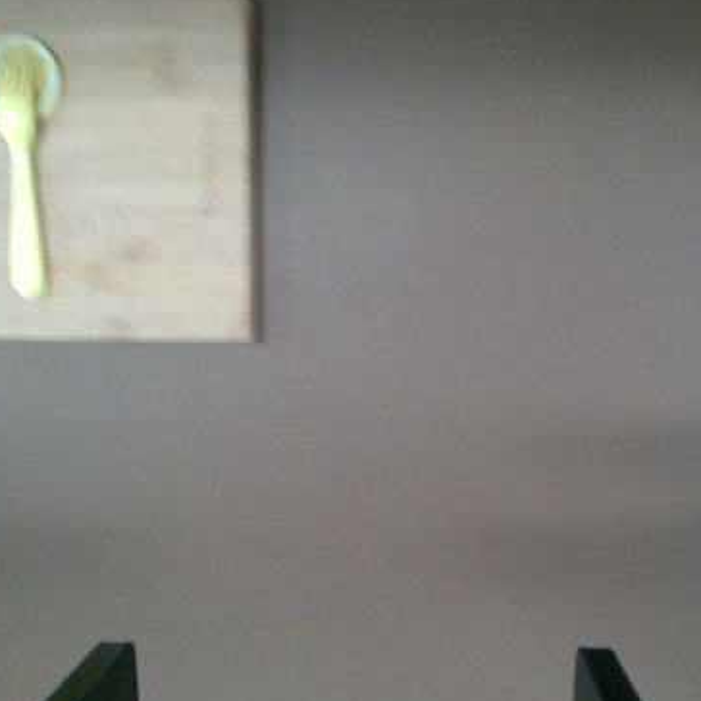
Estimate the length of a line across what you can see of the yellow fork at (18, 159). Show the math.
Physical span: about 16.3 cm
Edges: (12, 64), (29, 299)
Span in the image = sqrt((29 - 12)^2 + (299 - 64)^2) = 236 px
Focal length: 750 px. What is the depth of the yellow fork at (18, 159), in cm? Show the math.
Distance = focal length * physical span / span in the image = 750 * 16.3 / 236 = 51.8 cm
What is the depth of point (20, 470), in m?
0.568
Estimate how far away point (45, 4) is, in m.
0.517
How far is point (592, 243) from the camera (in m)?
0.516
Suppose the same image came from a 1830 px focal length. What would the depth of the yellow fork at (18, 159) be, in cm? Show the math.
Distance = focal length * physical span / span in the image = 1830 * 16.3 / 236 = 126.4 cm
